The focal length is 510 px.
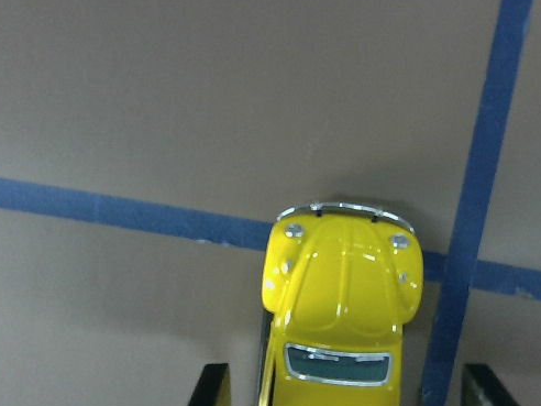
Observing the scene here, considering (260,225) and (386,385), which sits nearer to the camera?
(386,385)

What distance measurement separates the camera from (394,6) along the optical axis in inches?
6.19

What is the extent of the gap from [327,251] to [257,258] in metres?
0.035

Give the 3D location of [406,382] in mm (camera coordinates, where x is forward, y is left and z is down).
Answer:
(173, -47, 62)

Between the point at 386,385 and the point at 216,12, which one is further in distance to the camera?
the point at 216,12

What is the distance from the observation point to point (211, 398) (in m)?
0.131

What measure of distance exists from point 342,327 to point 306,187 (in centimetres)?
4.9

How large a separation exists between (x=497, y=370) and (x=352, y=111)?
4.00 inches

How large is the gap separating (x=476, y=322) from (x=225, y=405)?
3.49 inches

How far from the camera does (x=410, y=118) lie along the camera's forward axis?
162mm

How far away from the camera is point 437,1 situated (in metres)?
0.156

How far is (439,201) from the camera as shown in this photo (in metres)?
0.165

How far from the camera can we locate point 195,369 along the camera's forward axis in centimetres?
17.7

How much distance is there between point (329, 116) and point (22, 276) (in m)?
0.116

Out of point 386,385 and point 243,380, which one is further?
point 243,380

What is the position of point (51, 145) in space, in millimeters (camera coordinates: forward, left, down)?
(170, 71, -19)

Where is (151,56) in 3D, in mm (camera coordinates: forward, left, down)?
(164, 38, -46)

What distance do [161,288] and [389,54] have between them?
0.108m

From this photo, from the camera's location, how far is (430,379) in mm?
172

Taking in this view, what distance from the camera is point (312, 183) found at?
16.7 cm

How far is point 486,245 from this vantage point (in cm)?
16.5
